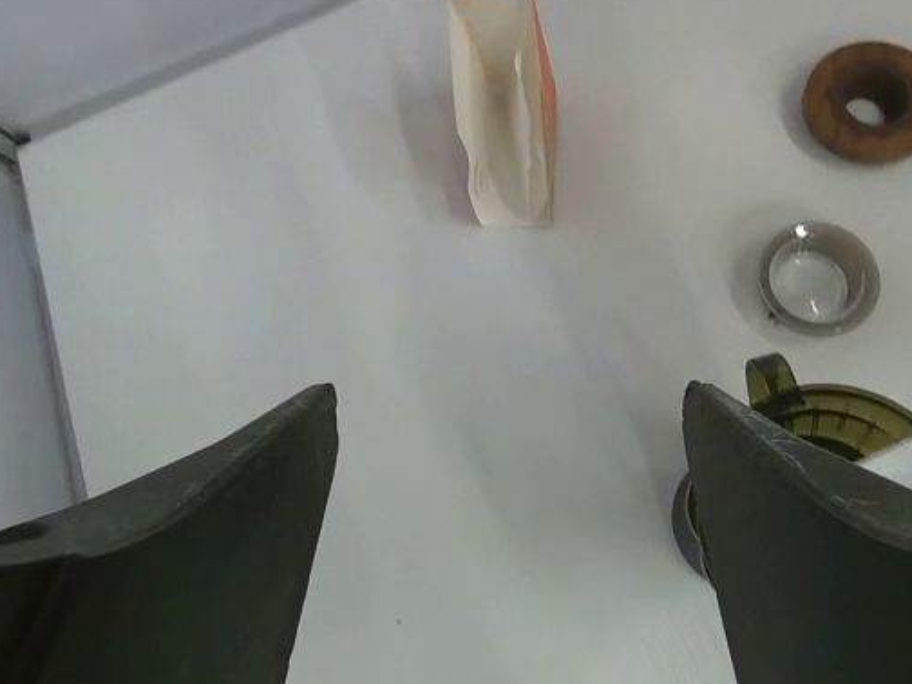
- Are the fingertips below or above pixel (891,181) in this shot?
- below
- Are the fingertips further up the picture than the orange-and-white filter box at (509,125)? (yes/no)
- no
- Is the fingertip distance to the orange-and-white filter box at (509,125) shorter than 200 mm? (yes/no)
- no
